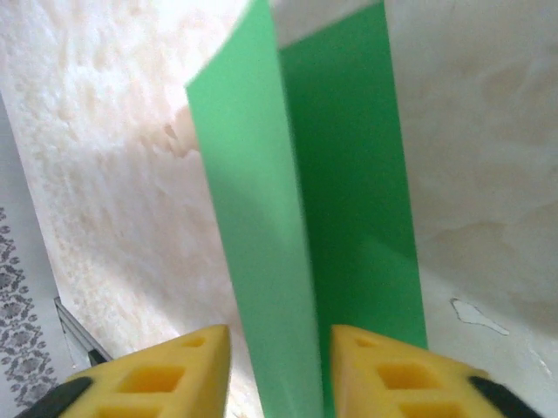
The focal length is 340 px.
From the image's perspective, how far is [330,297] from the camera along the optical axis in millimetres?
144

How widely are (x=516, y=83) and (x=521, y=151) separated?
0.017 meters

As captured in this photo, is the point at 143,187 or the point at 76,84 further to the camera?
the point at 76,84

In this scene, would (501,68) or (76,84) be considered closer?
(501,68)

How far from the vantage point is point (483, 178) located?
0.306 feet

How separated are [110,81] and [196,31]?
115mm

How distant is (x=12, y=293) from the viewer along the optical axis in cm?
61.8

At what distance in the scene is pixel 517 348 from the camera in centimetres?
9.8

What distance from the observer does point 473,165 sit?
0.094m

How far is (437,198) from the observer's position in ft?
0.339

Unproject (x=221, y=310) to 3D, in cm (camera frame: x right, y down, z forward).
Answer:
(-3.6, 6.1, 21.3)

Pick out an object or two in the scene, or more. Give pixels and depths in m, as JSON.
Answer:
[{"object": "paper", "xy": [349, 192], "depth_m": 0.124}]

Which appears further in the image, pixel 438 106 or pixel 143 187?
pixel 143 187

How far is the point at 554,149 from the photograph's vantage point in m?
0.081

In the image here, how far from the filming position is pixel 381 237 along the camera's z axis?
0.120m

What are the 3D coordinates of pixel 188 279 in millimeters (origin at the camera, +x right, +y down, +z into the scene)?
(-62, 46, 234)

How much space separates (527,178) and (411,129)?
3.3 centimetres

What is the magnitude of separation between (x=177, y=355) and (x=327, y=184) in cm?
8.2
